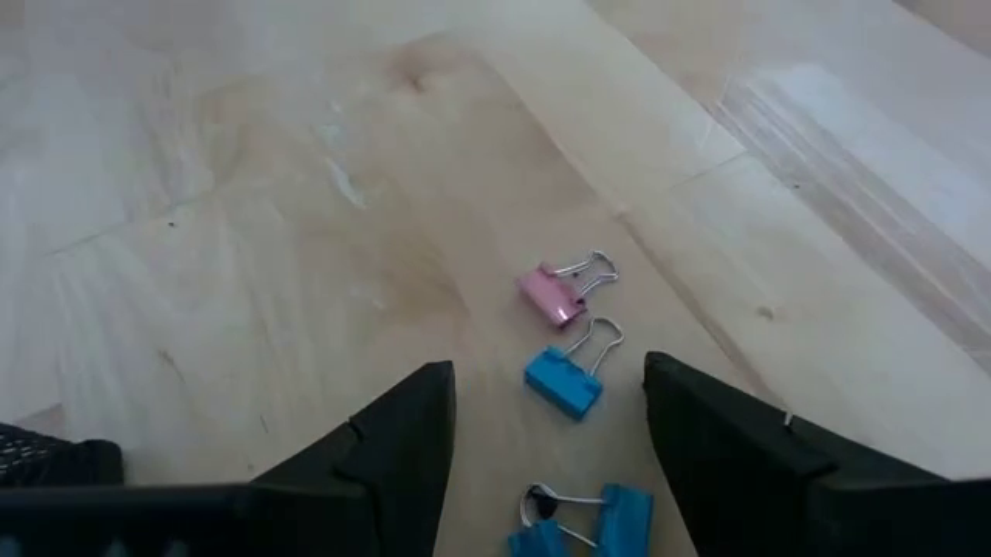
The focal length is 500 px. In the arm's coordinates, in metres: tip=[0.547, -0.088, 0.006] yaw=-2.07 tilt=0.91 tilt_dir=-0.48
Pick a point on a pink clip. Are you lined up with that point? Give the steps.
Pink clip: pixel (555, 296)
Going straight down, the gripper lands at: (545, 374)
Error right in the picture ≈ 0.003 m
Error up in the picture ≈ 0.021 m
Picture right, in the arm's axes = (cos(yaw), sin(yaw)) = (cos(-2.07), sin(-2.07)) = (-0.479, -0.878)
Picture up, in the arm's axes = (-sin(yaw), cos(yaw)) = (0.878, -0.479)
Move = error right × picture right + error up × picture up = 0.003 × (-0.479, -0.878) + 0.021 × (0.878, -0.479) = (0.017, -0.013) m
Target = tip + move = (0.547, -0.088) + (0.017, -0.013) = (0.564, -0.101) m
Length of the move = √(0.017² + (-0.013)²) = 0.021 m
Lined up (within 0.02 m)? 0.021 ≥ 0.02, so no
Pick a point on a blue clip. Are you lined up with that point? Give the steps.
Blue clip: pixel (624, 519)
Going straight down, the gripper lands at: (545, 374)
Error right in the picture ≈ 0.014 m
Error up in the picture ≈ -0.029 m
Picture right, in the arm's axes = (cos(yaw), sin(yaw)) = (cos(-2.07), sin(-2.07)) = (-0.479, -0.878)
Picture up, in the arm's axes = (-sin(yaw), cos(yaw)) = (0.878, -0.479)
Move = error right × picture right + error up × picture up = 0.014 × (-0.479, -0.878) + (-0.029) × (0.878, -0.479) = (-0.032, 0.002) m
Target = tip + move = (0.547, -0.088) + (-0.032, 0.002) = (0.515, -0.086) m
Length of the move = √((-0.032)² + 0.002²) = 0.032 m
Lined up (within 0.02 m)? 0.032 ≥ 0.02, so no
